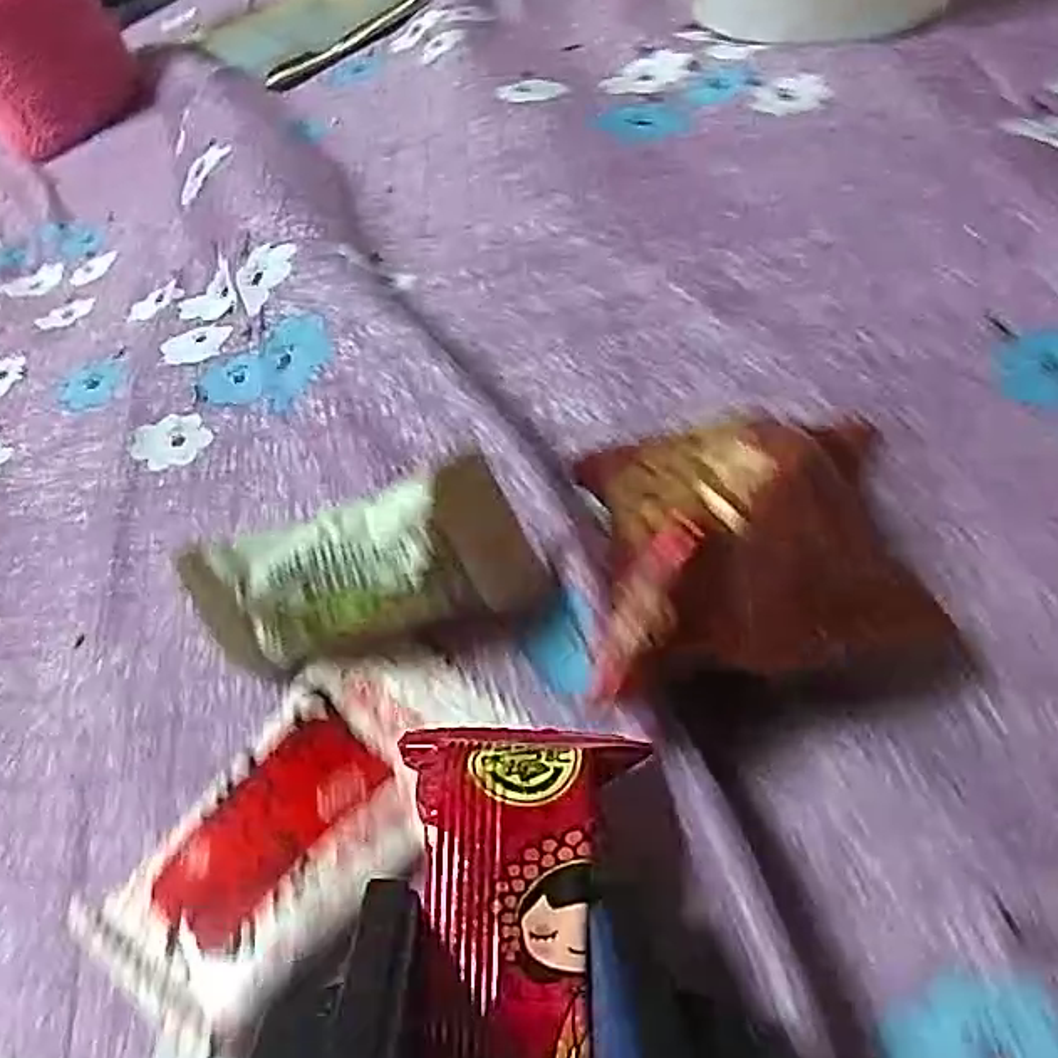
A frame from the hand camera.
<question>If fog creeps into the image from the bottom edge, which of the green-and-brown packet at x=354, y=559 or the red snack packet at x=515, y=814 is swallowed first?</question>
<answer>The red snack packet.</answer>
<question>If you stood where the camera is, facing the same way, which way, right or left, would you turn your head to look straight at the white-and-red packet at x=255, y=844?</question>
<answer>Left.</answer>
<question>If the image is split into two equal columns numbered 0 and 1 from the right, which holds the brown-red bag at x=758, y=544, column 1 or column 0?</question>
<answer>Column 0.</answer>
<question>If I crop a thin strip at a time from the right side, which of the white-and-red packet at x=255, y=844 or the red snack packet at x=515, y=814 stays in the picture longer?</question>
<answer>The white-and-red packet.</answer>
